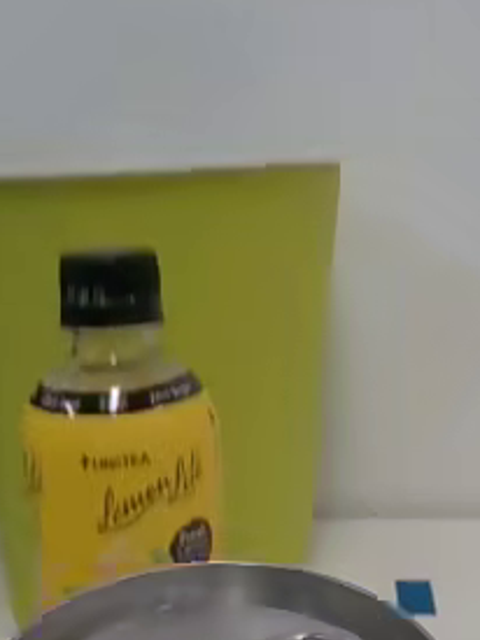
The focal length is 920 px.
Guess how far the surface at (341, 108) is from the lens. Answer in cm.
About 52.3 centimetres.

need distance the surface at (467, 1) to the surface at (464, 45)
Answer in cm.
About 2.2 centimetres.

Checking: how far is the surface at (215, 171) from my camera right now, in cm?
About 35.0 centimetres.

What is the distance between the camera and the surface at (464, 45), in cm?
About 51.3 centimetres.

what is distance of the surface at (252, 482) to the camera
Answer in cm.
About 40.6 centimetres.

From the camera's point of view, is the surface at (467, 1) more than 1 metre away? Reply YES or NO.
NO.

